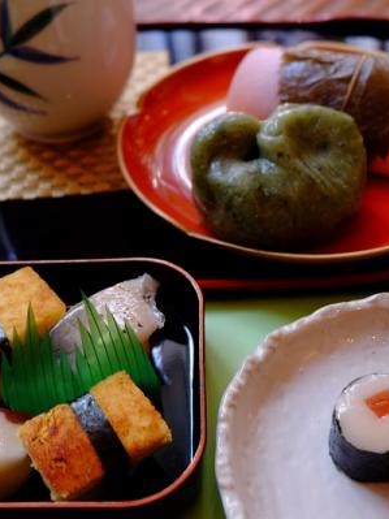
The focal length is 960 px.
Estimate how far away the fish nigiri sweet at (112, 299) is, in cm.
30.0
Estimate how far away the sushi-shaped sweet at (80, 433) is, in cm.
26.4
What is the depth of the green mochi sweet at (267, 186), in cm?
33.2
